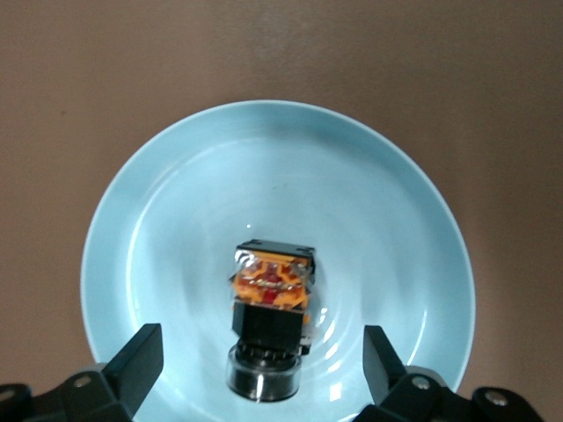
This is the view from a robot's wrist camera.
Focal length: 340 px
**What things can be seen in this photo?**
A light blue plate, a small black, orange and clear object, two dark gripper fingers and a brown surface are in view.

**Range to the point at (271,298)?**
~0.15 m

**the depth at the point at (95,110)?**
~0.19 m

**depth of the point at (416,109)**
~0.16 m

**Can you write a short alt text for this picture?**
A robot gripper reaches toward a small black and orange object resting on a light blue plate.

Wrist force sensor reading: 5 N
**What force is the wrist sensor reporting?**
The wrist force sensor is reporting 5 N.

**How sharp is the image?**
The image is somewhat soft and slightly blurry, though the main shapes are still easy to make out.

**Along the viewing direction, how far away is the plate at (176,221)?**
~0.17 m

